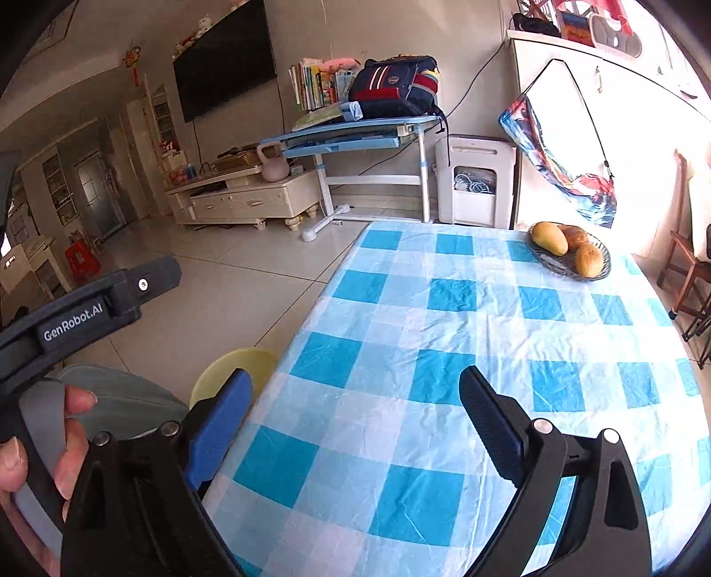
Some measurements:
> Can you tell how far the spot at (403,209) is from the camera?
It's 1.534 m away.
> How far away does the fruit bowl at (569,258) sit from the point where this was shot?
It's 0.299 m away.
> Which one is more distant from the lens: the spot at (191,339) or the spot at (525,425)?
That's the spot at (191,339).
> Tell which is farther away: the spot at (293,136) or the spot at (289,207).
The spot at (289,207) is the more distant one.
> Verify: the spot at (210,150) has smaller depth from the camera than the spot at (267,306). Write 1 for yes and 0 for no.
0
